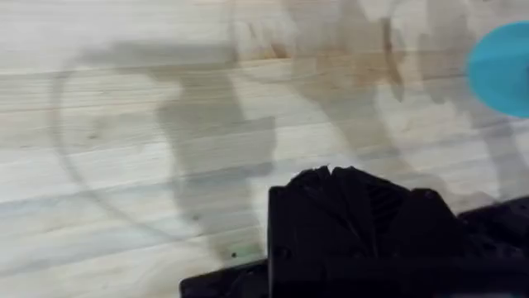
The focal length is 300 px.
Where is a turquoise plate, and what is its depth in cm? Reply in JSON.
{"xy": [504, 67], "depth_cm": 34.6}
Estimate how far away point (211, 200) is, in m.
0.413
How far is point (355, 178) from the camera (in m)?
0.177
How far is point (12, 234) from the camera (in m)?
0.353
